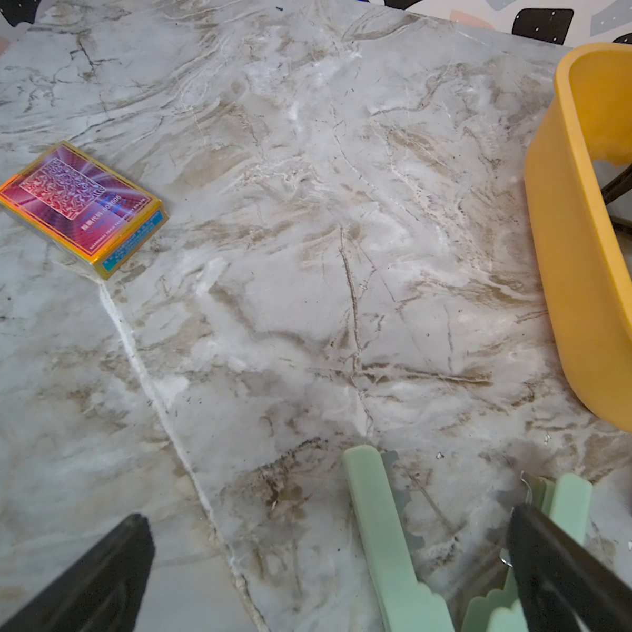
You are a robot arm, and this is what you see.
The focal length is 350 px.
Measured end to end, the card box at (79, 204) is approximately 9 centimetres.
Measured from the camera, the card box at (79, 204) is 23 centimetres away.
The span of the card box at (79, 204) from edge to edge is 6 centimetres.
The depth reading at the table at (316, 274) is 24 centimetres.
